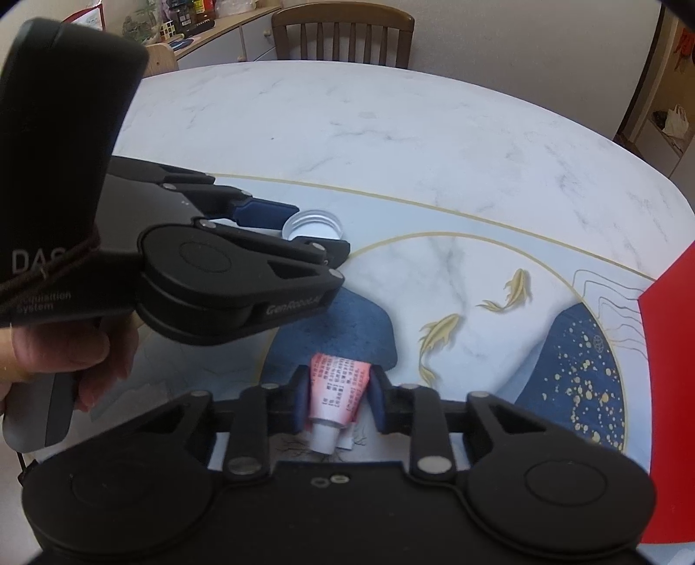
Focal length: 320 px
Q1. what's the real distance pixel (x=237, y=73) to the uncapped tube at (x=336, y=391)
Report lengths in centimetres. Just the number.
A1. 51.8

Q2. How far does the camera sit from pixel (x=346, y=167), in centimetres? Just the number.
A2. 26.7

Q3. Please verify whether the lens is less than 10 cm from the uncapped tube at (x=336, y=391). Reply YES or NO.
A3. NO

Q4. Estimate how far from the lens pixel (x=451, y=377) is. Report lengths in centimetres. Just the number.
A4. 17.4

Q5. Depth-wise, which is further back, pixel (x=476, y=414) or pixel (x=509, y=170)?
A5. pixel (x=509, y=170)

Q6. Pixel (x=237, y=73) is further than pixel (x=284, y=104) by how much, in centimetres? Just the number.
A6. 7.5

